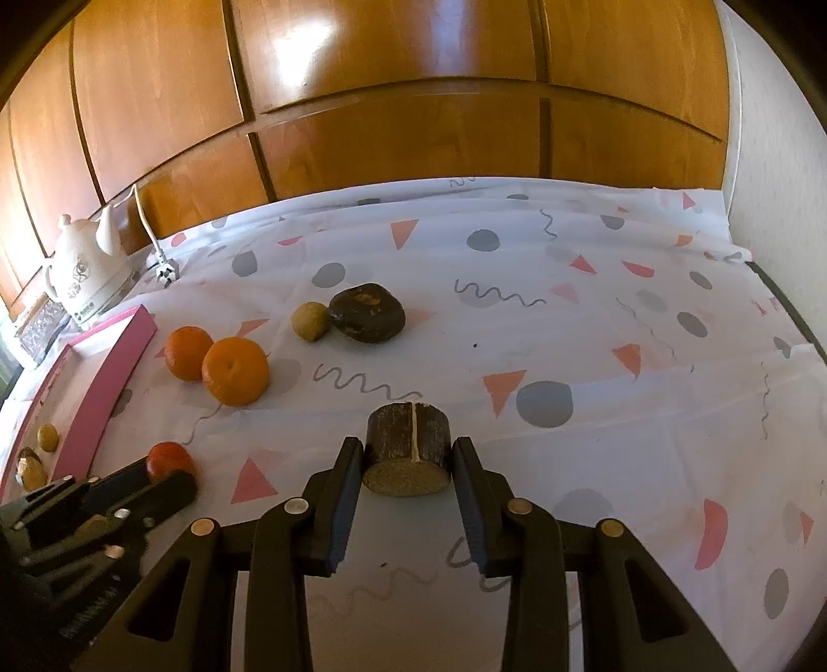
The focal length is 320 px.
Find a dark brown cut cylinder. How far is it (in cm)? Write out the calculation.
Pixel: (409, 437)
Edges: (365, 448), (449, 450)
Span in pixels = √((449 − 365)² + (450 − 448)²) = 84 px
Real span ≈ 3.1 cm
Depth = focal length × real span ÷ span in pixels = 320 × 3.1 ÷ 84 = 11.8 cm
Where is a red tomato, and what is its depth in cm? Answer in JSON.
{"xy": [168, 456], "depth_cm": 12.4}
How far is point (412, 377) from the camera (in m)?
0.174
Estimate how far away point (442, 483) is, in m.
0.115
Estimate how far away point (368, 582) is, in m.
0.100
